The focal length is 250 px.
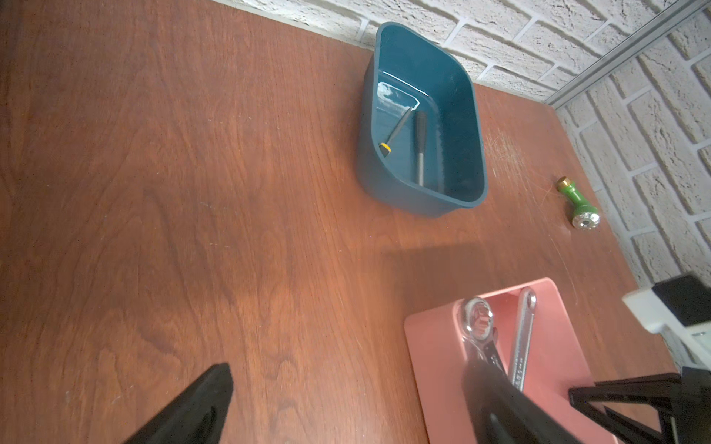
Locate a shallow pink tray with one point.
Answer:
(434, 346)

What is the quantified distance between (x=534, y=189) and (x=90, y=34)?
0.654 metres

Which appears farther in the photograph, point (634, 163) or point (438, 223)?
point (634, 163)

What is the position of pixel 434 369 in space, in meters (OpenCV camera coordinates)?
(0.077, 0.127, 0.232)

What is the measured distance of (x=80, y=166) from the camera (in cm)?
20.4

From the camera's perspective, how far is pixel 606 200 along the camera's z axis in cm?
60.6

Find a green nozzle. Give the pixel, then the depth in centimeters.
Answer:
[577,204], 50.5 centimeters

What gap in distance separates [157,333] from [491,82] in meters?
0.736

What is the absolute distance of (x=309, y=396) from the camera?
219 millimetres

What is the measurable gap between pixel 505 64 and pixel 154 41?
0.638 metres

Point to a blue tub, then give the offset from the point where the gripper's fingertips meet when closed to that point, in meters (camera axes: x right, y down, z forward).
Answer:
[369, 168], offset (0.019, -0.109, 0.187)

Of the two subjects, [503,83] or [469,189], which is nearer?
[469,189]

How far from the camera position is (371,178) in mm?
287

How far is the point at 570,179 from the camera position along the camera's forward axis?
54.8 centimetres

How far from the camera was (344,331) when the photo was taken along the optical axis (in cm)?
24.8

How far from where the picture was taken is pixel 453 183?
0.349 metres

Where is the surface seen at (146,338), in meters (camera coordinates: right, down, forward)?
(-0.155, 0.081, 0.187)

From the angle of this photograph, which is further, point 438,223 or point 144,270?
point 438,223

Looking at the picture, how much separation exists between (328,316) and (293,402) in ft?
0.237

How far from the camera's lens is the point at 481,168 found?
31.5cm
